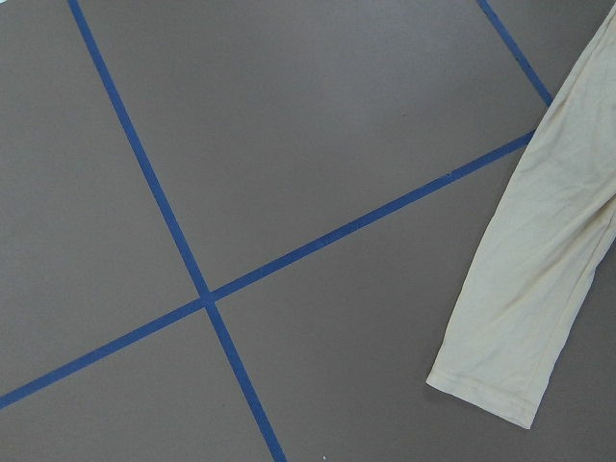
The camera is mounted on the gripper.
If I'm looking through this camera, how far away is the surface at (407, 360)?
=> 411 millimetres
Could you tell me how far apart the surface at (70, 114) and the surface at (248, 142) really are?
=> 188 millimetres
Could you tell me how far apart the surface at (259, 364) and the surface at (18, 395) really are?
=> 220 millimetres
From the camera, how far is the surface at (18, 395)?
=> 405 millimetres
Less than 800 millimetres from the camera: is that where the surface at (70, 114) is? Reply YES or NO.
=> YES
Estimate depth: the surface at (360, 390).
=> 405 millimetres
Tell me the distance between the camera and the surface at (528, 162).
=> 447 millimetres
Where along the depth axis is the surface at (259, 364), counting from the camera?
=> 410 millimetres
